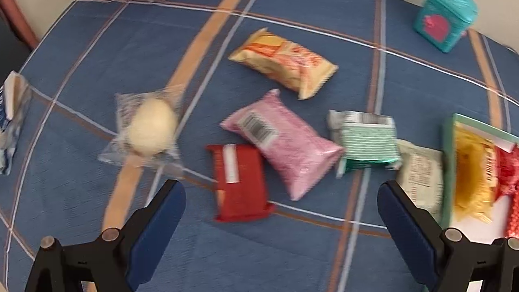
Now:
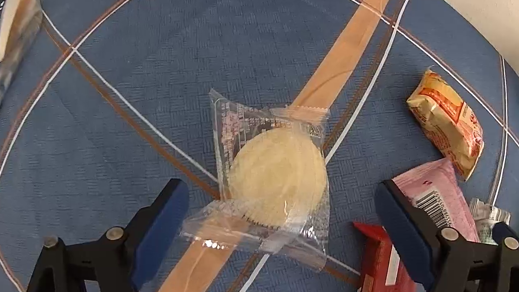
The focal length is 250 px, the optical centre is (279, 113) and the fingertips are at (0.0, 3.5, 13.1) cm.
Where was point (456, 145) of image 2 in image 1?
[285, 73]
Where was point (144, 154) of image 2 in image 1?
[94, 140]
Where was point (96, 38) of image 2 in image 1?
[64, 91]
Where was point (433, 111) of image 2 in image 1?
[252, 57]
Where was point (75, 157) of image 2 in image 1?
[62, 154]
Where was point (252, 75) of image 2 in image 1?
[143, 81]
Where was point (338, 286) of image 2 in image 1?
[205, 195]
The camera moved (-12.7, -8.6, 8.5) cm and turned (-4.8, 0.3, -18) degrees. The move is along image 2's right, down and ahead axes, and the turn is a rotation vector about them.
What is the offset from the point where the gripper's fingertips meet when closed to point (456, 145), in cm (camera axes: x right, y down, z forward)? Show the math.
In image 1: (285, 73)
Lens distortion: too large to triangulate
Depth by eye ~ 16.8 cm
Right of the camera ~ 14.6 cm
Down from the camera ~ 2.6 cm
Offset = (right, down, depth) - fingertips = (14.6, 2.6, 16.8) - (0.0, 3.5, 13.1) = (14.6, -0.9, 3.7) cm
If I closed now, would that point be between the fingertips? no
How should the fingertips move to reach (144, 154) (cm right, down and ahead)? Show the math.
In image 1: (94, 140)
Lens distortion: too large to triangulate
Depth by eye ~ 14.8 cm
Right of the camera ~ -9.1 cm
Down from the camera ~ 2.7 cm
Offset = (right, down, depth) - fingertips = (-9.1, 2.7, 14.8) - (0.0, 3.5, 13.1) = (-9.1, -0.8, 1.7) cm
If I closed now, would that point be between the fingertips? no
